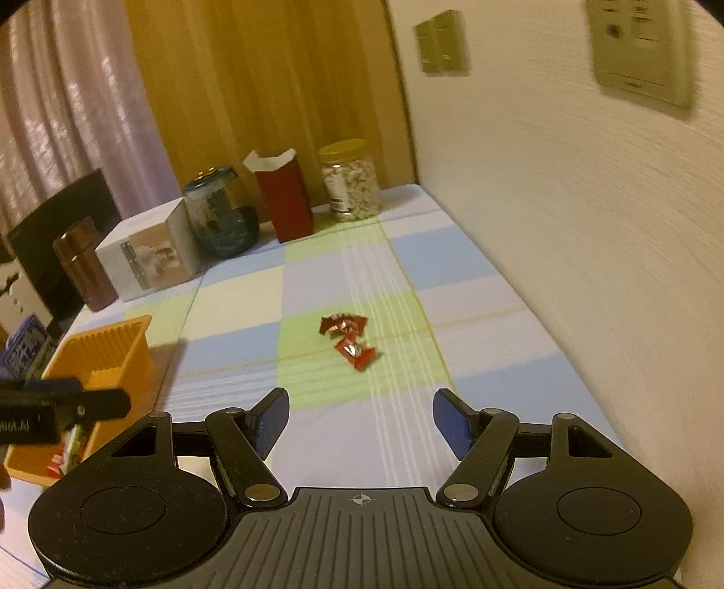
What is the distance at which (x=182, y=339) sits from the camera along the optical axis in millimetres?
450

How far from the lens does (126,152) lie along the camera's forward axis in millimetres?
1188

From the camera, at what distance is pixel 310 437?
290 millimetres

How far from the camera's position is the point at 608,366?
0.23 m

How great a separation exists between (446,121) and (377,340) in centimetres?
34.4

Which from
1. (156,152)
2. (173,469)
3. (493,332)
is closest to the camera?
(173,469)

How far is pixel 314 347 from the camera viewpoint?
380 millimetres

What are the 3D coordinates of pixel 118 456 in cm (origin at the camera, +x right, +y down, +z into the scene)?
(-5.9, 3.5, 6.1)

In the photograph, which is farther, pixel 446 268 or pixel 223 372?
pixel 446 268

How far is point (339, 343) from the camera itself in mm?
355

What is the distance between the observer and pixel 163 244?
0.53 metres

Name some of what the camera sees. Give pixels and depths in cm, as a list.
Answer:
- checked cloth (344, 281): 46.9 cm

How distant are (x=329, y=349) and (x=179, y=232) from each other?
0.40m

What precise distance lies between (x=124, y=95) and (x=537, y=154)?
1.69 meters

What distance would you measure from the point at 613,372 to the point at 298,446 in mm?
281

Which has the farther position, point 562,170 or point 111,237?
point 111,237

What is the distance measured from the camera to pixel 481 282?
40.4 cm

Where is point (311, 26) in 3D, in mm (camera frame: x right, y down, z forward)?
(-93, -542, 461)
